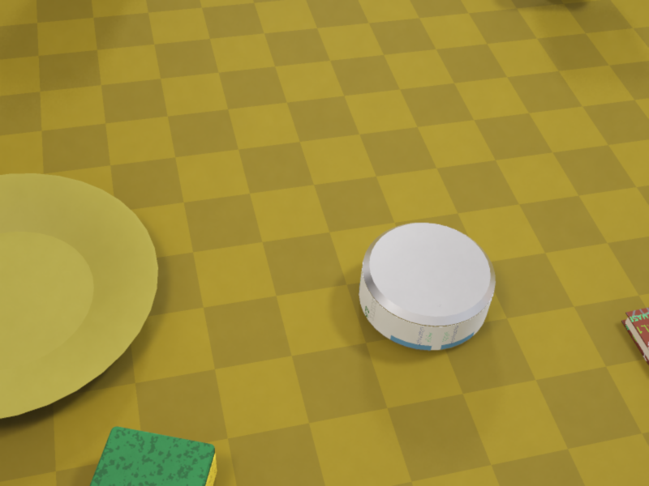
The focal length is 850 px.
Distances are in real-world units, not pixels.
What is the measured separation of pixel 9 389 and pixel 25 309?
0.064m

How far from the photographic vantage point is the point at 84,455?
483mm

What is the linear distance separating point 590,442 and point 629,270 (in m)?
0.145

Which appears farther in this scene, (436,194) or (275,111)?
(275,111)

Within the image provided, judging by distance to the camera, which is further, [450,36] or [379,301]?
[450,36]

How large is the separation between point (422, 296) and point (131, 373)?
7.24 inches

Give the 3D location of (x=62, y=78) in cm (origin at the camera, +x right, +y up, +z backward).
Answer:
(-21.5, 13.6, -70.2)

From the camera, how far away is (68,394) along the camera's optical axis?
488 mm

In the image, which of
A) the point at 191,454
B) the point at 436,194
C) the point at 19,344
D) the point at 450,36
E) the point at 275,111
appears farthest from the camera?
the point at 450,36

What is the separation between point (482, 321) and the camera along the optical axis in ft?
1.791

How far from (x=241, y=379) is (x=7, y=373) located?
0.455ft

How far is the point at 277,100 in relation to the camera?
0.698 metres

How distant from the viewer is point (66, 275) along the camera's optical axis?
0.562 meters

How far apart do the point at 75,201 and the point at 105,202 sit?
0.022 meters

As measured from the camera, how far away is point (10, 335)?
1.735ft

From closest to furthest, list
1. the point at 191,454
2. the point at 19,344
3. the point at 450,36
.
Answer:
the point at 191,454
the point at 19,344
the point at 450,36

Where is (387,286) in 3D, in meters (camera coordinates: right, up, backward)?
(0.039, -0.027, -0.530)

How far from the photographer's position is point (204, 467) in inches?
17.74

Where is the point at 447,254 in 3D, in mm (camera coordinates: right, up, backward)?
(79, -8, -550)

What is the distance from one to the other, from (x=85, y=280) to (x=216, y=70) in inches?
9.50

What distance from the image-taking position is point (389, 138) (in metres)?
0.673

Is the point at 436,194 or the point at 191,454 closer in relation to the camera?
the point at 191,454

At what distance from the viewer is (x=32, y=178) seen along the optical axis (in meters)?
0.600
